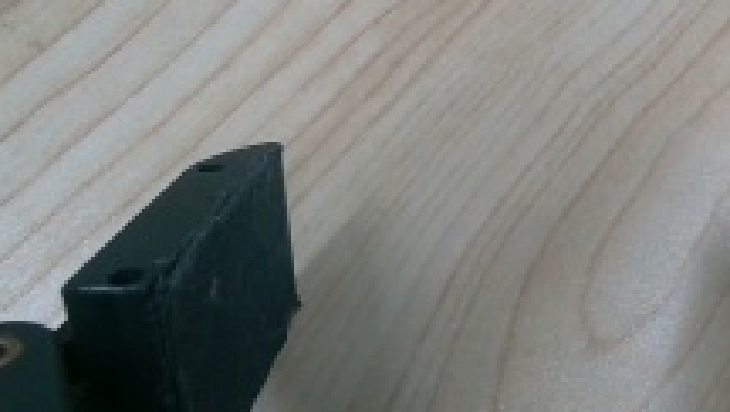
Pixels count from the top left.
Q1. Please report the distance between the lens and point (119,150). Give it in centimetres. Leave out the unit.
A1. 12.2

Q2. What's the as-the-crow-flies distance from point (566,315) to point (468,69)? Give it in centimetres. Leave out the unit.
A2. 4.5

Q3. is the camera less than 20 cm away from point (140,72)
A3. Yep

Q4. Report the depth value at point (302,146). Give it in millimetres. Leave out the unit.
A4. 118

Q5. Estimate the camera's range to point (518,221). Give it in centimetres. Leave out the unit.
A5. 10.7

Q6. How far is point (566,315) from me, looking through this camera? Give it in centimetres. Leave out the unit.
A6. 10.0

